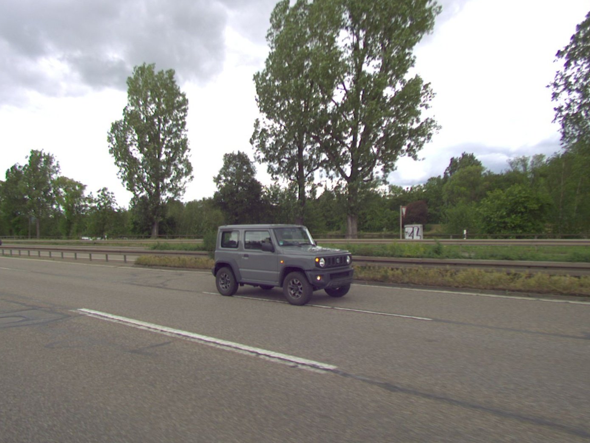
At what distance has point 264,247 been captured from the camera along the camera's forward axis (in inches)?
391

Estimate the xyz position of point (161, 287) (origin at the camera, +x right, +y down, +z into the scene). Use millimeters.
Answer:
(-3593, 1722, 11105)

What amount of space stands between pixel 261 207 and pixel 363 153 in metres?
16.9

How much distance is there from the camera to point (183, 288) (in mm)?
10925

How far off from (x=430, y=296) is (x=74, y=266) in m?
16.3

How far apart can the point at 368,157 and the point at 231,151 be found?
19347 mm

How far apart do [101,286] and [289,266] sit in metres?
5.26

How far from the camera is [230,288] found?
10732mm

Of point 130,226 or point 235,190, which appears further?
point 130,226

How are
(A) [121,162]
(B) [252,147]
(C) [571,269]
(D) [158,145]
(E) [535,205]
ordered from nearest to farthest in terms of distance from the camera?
(C) [571,269]
(E) [535,205]
(B) [252,147]
(D) [158,145]
(A) [121,162]

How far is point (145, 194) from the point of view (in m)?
60.6

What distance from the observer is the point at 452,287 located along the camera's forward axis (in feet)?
34.4

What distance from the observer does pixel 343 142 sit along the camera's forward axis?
125 feet

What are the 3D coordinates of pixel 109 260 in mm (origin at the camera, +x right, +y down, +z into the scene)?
(-10435, 2109, 23008)

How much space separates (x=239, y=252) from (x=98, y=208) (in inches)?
2763

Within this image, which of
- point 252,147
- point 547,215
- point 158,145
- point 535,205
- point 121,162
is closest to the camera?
point 535,205

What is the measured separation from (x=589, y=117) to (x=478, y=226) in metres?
9.86

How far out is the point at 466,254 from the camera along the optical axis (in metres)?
11.6

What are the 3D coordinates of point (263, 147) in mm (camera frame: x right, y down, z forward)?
(-3180, -7161, 42131)

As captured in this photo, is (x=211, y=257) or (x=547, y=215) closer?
(x=211, y=257)

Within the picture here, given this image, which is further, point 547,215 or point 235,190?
point 235,190

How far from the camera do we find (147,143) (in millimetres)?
54308

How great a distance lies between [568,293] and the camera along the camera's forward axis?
363 inches
